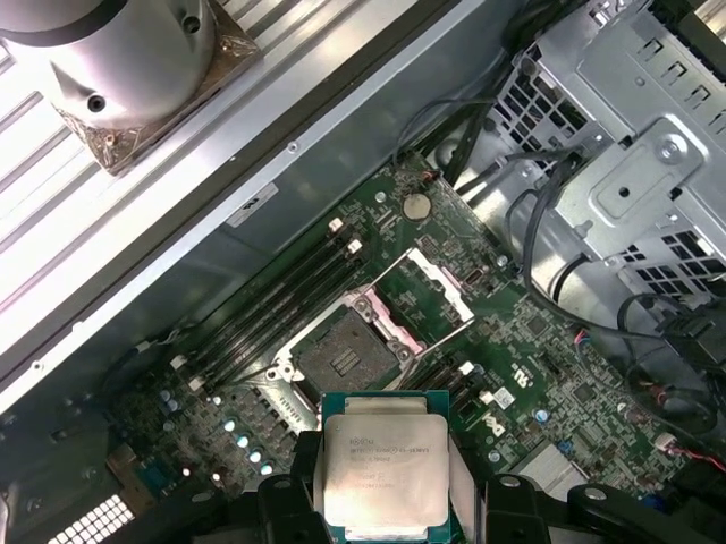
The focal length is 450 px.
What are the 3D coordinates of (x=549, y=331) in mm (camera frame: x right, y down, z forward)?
(137, 39, 325)

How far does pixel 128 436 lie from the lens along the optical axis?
0.315 metres

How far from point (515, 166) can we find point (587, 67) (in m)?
0.098

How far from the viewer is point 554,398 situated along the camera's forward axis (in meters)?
0.321

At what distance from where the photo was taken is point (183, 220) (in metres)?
0.184

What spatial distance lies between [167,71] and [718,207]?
0.366 m

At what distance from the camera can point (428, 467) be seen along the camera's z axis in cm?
15.3

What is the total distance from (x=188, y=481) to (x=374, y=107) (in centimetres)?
28.1

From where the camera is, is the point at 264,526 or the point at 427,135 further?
the point at 427,135

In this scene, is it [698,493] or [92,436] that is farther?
[698,493]

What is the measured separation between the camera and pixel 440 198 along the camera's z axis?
0.334 meters

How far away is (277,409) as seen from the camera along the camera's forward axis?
32.4cm

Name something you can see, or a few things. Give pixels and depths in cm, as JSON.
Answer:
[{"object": "cpu cover", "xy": [420, 296], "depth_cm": 32.9}]

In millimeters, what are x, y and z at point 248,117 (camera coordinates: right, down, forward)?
(-91, -131, 368)

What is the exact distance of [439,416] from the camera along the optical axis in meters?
0.157

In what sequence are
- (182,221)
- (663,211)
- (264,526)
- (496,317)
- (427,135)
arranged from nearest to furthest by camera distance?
(264,526)
(182,221)
(663,211)
(496,317)
(427,135)

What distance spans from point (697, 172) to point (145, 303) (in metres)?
0.309

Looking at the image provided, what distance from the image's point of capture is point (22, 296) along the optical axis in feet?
1.180
